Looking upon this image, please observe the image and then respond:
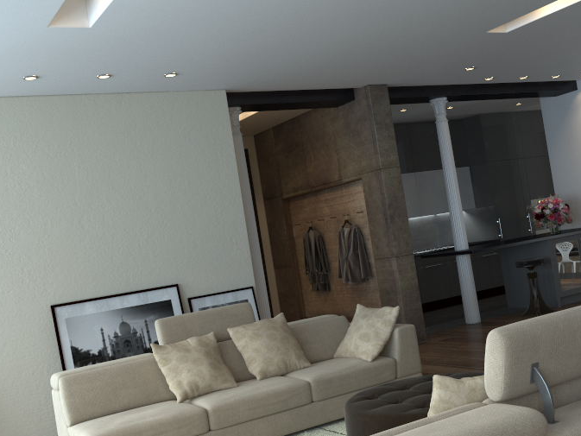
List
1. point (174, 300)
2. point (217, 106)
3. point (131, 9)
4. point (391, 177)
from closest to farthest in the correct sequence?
point (131, 9), point (174, 300), point (217, 106), point (391, 177)

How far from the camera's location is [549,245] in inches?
390

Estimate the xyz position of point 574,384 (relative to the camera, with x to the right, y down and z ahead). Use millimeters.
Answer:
(1085, 636, 2890)

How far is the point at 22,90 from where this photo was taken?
662cm

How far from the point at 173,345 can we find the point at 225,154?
2.68 metres

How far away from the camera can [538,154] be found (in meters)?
13.1

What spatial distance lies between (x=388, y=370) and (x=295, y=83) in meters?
3.49

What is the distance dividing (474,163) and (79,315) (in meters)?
7.95

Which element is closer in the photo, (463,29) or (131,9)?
(131,9)

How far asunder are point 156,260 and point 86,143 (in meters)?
1.25

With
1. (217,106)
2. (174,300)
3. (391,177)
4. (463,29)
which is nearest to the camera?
(463,29)

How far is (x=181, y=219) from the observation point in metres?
7.41

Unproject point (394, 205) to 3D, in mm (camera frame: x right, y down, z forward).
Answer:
(1177, -137, 8669)

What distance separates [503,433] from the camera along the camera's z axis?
7.71 ft

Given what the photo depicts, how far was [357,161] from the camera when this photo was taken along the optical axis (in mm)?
9010

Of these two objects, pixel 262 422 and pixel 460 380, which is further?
pixel 262 422

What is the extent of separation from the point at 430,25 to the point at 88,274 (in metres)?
3.71

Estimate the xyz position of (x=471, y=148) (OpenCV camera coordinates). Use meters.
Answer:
(3.04, -1.16, 12.80)

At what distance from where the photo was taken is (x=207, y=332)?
229 inches

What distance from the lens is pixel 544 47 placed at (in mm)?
8055

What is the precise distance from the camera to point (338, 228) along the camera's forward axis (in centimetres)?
972

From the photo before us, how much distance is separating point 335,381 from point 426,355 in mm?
2601

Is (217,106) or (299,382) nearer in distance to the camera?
(299,382)
